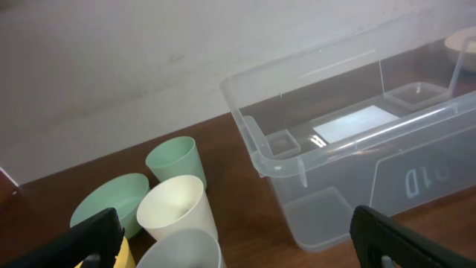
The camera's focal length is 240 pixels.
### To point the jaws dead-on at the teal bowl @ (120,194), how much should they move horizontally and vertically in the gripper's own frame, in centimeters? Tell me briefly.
It's 20.5 cm to the left and 20.3 cm down.

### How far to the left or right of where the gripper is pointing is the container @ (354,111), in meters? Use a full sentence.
In the left-right direction, the container @ (354,111) is displaced from the claw by 0.218 m to the right.

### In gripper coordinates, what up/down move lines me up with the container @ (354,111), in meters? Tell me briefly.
Go 0.088 m down.

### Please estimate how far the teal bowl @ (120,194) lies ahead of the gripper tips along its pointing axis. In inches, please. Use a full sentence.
Along the gripper's pointing direction, the teal bowl @ (120,194) lies ahead of the fingertips by 10.0 in.

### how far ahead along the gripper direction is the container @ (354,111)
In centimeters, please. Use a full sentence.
Measured along the approach axis, the fingertips are short of the container @ (354,111) by 35.7 cm.

